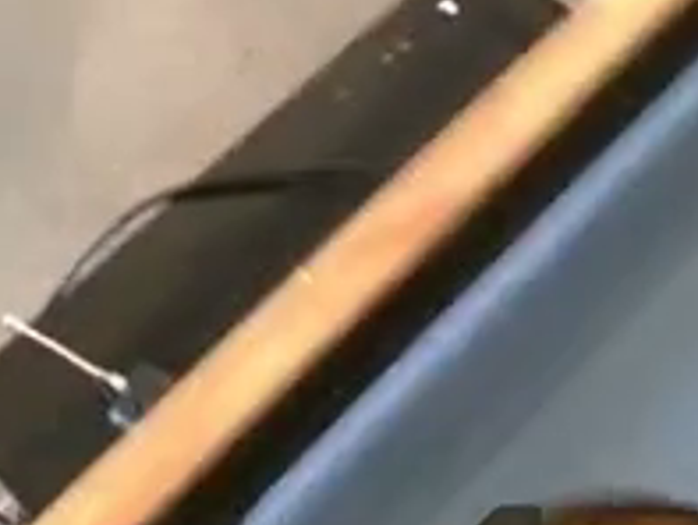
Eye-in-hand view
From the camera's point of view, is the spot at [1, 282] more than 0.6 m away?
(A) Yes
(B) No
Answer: (A) Yes
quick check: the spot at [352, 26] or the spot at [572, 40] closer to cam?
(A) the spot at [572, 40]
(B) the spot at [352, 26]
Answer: (A) the spot at [572, 40]
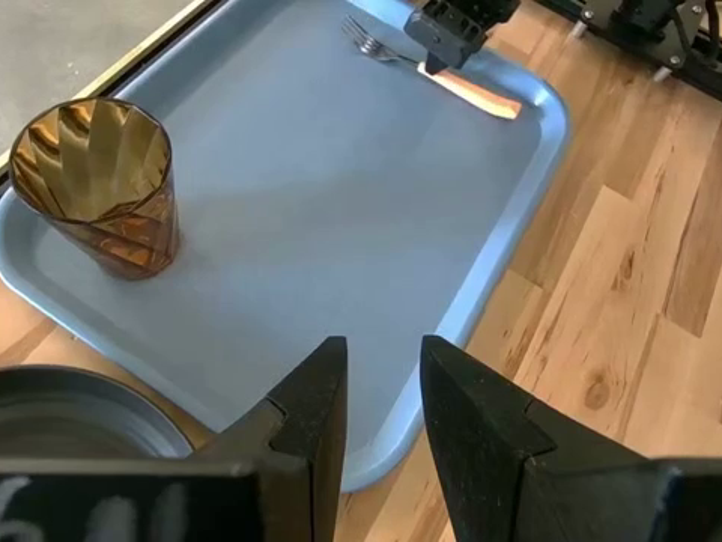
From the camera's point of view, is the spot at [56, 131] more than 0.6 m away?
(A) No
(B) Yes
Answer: (A) No
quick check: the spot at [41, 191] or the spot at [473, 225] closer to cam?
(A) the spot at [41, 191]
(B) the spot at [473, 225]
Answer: (A) the spot at [41, 191]
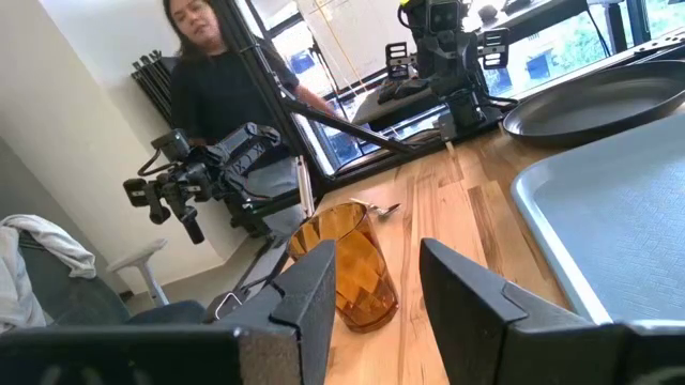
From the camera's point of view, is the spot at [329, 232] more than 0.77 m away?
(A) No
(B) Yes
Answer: (A) No
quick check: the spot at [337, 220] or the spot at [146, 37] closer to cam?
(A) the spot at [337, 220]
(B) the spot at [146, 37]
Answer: (A) the spot at [337, 220]
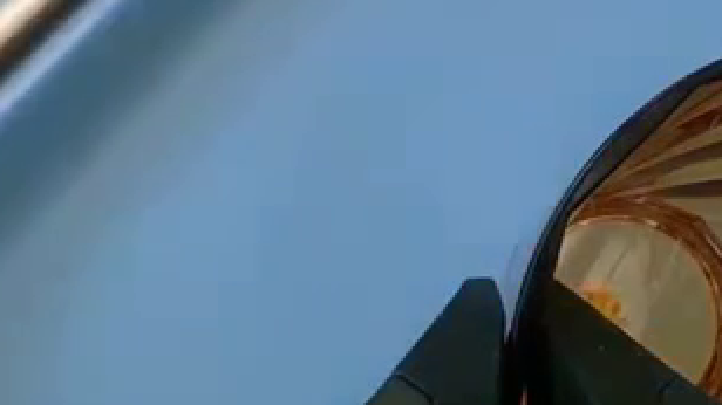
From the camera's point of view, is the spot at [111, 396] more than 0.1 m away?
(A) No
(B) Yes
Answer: (B) Yes
